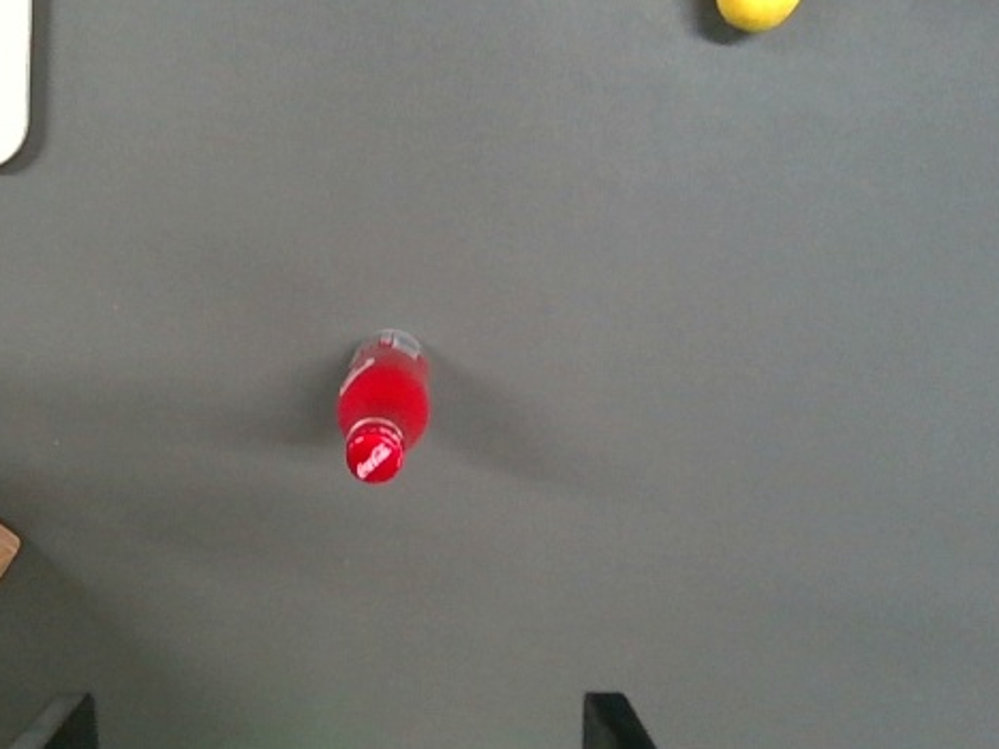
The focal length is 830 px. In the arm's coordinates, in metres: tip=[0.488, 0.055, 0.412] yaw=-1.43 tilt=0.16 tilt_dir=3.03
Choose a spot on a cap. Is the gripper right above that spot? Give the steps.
Cap: at (375, 448)
Going straight down, the gripper lands at: (391, 352)
Error right in the image ~ -0.004 m
Error up in the image ~ -0.024 m
Image right, in the arm's axes = (cos(yaw), sin(yaw)) = (cos(-1.43), sin(-1.43)) = (0.140, -0.990)
Image up, in the arm's axes = (-sin(yaw), cos(yaw)) = (0.990, 0.140)
Move = error right * image right + error up * image up = -0.004 * (0.140, -0.990) + (-0.024) * (0.990, 0.140) = (-0.024, 0.001) m
Target = tip + move = (0.488, 0.055) + (-0.024, 0.001) = (0.464, 0.056) m
Distance to move = sqrt((-0.024)**2 + 0.001**2) = 0.024 m
Lined up (within 0.02 m)? 0.024 >= 0.02, so no
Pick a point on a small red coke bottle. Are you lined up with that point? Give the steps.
Small red coke bottle: at (383, 394)
Going straight down, the gripper lands at: (391, 352)
Error right in the image ~ -0.001 m
Error up in the image ~ -0.010 m
Image right, in the arm's axes = (cos(yaw), sin(yaw)) = (cos(-1.43), sin(-1.43)) = (0.140, -0.990)
Image up, in the arm's axes = (-sin(yaw), cos(yaw)) = (0.990, 0.140)
Move = error right * image right + error up * image up = -0.001 * (0.140, -0.990) + (-0.010) * (0.990, 0.140) = (-0.010, 0.000) m
Target = tip + move = (0.488, 0.055) + (-0.010, 0.000) = (0.478, 0.055) m
Distance to move = sqrt((-0.010)**2 + 0.000**2) = 0.010 m
Lined up (within 0.02 m)? 0.010 < 0.02, so yes
